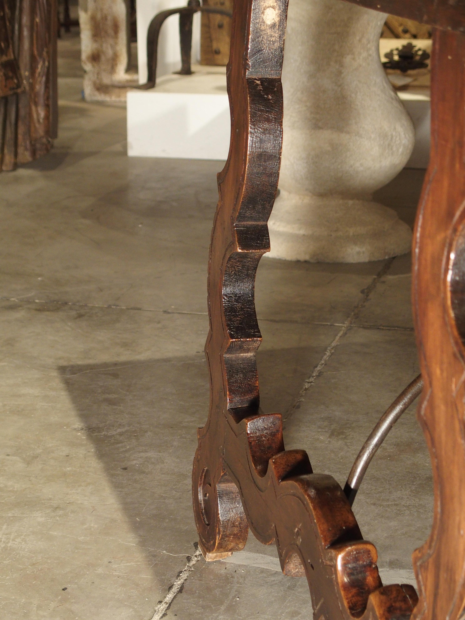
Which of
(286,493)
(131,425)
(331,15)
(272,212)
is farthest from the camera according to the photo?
(272,212)

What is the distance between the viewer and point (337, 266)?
327 centimetres

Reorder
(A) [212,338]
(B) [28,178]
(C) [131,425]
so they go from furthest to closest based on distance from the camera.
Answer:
(B) [28,178] > (C) [131,425] > (A) [212,338]

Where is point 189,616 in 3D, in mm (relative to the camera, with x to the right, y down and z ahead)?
(-76, 542, 1379)

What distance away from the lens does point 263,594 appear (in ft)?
4.74

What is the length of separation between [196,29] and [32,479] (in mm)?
5018

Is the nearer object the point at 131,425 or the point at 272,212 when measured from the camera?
the point at 131,425

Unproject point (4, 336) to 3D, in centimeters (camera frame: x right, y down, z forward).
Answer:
(-74, 9, 253)

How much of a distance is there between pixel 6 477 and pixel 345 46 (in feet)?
7.31

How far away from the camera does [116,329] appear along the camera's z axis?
2.61m

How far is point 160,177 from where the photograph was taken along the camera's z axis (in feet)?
15.2

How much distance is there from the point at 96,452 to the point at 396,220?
6.77ft

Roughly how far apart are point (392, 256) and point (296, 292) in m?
0.64

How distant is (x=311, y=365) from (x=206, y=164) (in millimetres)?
2883

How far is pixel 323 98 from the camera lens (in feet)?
10.6

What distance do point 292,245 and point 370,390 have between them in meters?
1.23

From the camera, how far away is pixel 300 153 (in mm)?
3234

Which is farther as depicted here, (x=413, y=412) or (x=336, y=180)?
(x=336, y=180)

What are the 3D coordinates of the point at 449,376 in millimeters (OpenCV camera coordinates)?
(197, 60, 708)

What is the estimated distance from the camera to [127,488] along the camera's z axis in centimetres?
176

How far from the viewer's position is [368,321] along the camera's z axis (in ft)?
8.87

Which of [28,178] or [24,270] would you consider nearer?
[24,270]

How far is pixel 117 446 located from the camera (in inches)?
75.9
